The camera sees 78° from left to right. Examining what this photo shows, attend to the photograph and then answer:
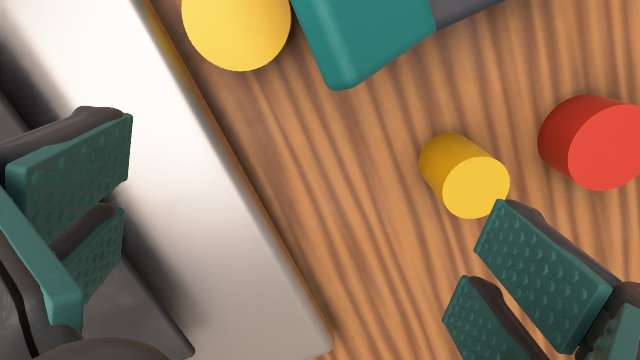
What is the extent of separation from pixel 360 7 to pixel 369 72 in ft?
0.090

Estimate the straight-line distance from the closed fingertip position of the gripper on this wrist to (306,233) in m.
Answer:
0.170

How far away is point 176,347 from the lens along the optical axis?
265 mm

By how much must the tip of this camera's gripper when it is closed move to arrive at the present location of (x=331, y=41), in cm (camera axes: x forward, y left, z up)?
(3.7, -0.9, 7.4)

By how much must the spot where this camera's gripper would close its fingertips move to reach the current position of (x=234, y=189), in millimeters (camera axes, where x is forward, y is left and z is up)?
(127, 51, 10)

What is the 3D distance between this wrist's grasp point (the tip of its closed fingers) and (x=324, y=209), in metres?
0.162

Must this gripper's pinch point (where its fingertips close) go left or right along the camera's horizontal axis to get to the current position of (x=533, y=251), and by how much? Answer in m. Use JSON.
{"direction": "right", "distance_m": 0.061}

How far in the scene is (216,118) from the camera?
26.0 cm

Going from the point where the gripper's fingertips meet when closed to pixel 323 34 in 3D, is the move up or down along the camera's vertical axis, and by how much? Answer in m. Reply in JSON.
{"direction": "up", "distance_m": 0.077}

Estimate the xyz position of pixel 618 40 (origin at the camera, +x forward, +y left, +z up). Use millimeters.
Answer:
(254, -191, 89)

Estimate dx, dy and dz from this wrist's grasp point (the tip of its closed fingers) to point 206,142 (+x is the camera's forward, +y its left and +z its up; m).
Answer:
(0.114, 0.065, 0.039)

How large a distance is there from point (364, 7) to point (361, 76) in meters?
0.030

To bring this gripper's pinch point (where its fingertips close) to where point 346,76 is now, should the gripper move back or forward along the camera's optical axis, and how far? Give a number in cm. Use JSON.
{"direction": "forward", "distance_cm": 4.2}

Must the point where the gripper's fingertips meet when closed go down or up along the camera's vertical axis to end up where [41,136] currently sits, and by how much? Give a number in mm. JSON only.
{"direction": "up", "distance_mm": 25}

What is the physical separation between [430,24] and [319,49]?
0.070 m

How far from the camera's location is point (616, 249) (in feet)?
1.037

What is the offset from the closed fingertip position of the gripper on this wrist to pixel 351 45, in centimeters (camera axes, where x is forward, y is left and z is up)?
(4.0, -1.7, 7.3)

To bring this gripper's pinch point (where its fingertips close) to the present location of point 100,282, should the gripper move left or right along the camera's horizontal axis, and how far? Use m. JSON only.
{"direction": "left", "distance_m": 0.059}

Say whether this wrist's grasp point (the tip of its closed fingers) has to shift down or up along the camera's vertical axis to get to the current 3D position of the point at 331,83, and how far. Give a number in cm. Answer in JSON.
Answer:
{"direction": "up", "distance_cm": 5.9}

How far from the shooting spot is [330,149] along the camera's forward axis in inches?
10.71
